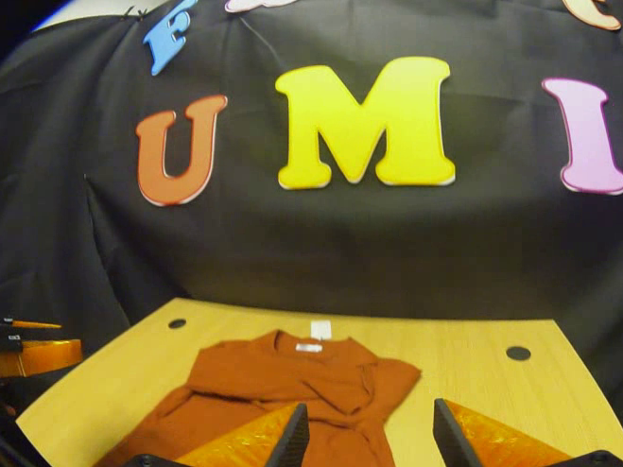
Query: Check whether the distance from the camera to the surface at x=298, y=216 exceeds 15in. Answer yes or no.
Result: Yes
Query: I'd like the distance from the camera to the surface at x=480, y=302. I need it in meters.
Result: 0.593m
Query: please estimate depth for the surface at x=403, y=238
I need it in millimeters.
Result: 583mm
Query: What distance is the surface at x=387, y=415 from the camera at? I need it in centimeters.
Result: 36.9cm
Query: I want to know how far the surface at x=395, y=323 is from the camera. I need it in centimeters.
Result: 66.3cm
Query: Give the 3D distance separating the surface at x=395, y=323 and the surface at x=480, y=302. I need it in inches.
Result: 8.3in
